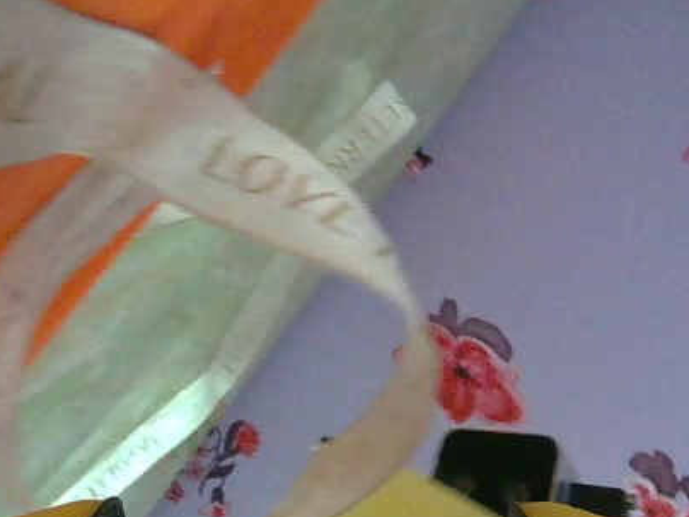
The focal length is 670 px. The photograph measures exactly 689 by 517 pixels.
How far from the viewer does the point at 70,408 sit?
0.281 m

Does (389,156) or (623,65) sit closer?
(389,156)

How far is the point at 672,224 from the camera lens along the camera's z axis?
0.528 meters

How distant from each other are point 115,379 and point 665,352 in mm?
424

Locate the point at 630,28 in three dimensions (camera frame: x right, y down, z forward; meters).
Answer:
(0.219, -0.177, 0.531)

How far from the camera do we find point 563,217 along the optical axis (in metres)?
0.547

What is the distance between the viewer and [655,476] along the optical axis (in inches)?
21.05

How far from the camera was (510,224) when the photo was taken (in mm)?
557

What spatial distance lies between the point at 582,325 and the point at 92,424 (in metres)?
0.389

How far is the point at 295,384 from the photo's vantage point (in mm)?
597

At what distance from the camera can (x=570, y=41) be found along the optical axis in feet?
1.780

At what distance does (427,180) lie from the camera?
22.48 inches

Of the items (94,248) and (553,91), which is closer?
(94,248)

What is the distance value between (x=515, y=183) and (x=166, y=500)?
0.436 m

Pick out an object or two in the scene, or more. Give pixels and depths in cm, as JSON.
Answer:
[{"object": "flowered wall", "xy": [650, 301], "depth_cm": 53.3}]

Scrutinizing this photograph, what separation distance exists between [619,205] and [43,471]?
1.474 ft

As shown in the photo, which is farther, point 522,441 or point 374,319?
point 374,319

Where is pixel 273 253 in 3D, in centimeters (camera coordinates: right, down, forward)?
(-4.1, -0.3, 38.4)
